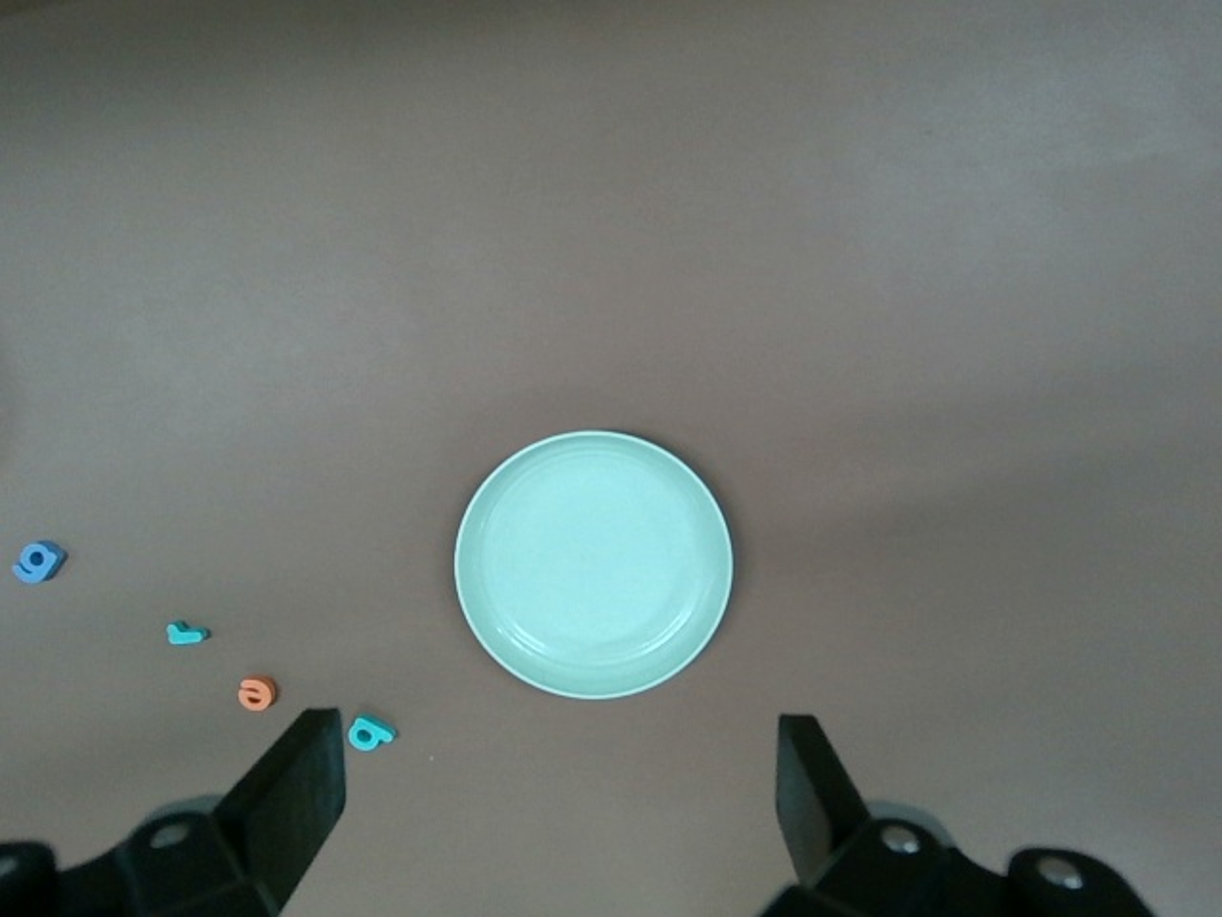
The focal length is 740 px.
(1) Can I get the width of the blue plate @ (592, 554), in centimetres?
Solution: Probably around 19.9 centimetres.
